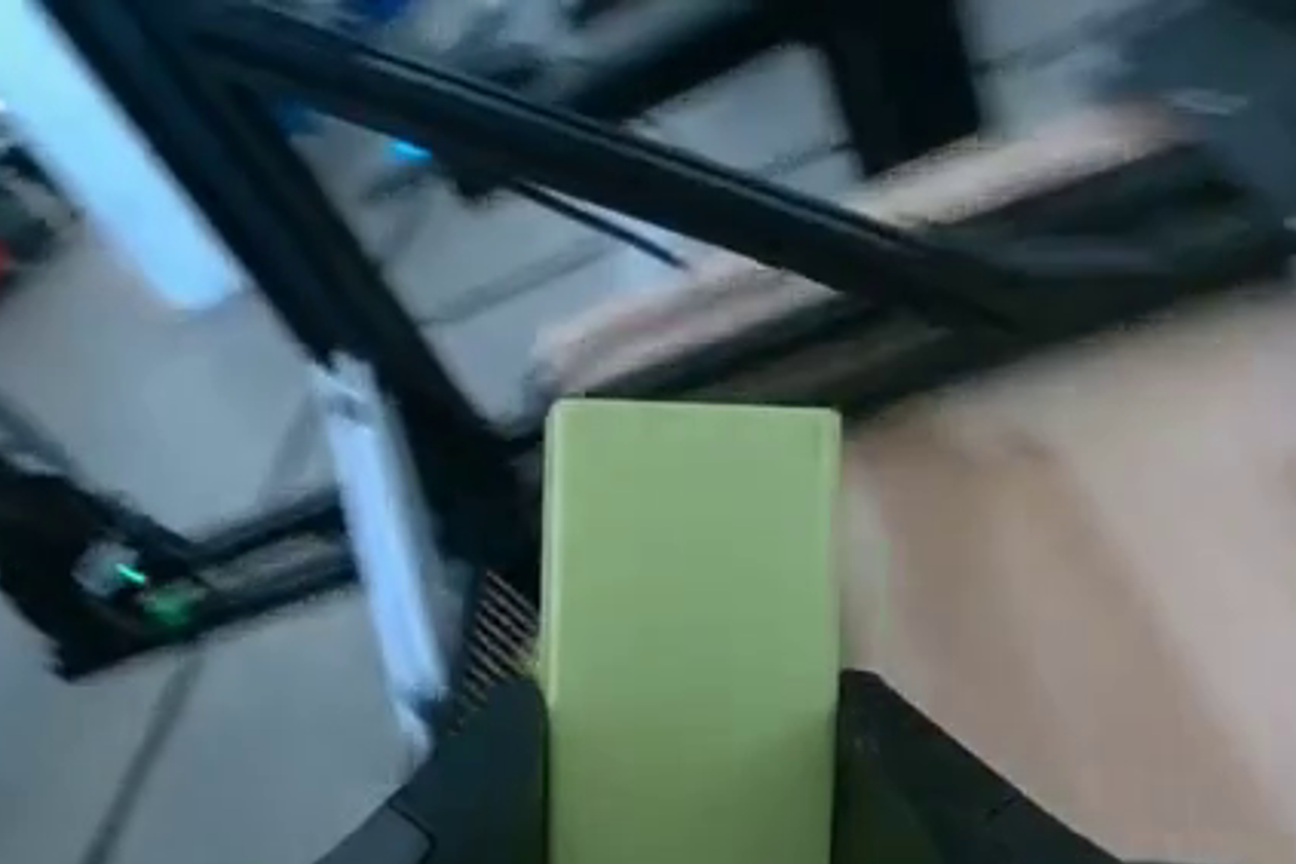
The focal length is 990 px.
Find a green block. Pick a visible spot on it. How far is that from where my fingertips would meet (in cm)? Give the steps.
Where the fingertips would meet: at (648, 725), depth ≈ 10.9 cm
Green block: at (690, 507), depth ≈ 9.6 cm
Forward = object depth − fingertip depth = 9.6 − 10.9 = -1.3 cm
Right of the fingertips ≈ 0.3 cm
Down from the fingertips ≈ -2.3 cm
Distance = √(forward² + right² + down²) = √((-1.3)² + 0.3² + (-2.3)²) = 2.7 cm
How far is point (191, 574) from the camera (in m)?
0.515
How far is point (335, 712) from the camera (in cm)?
184.2
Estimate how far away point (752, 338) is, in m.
0.404
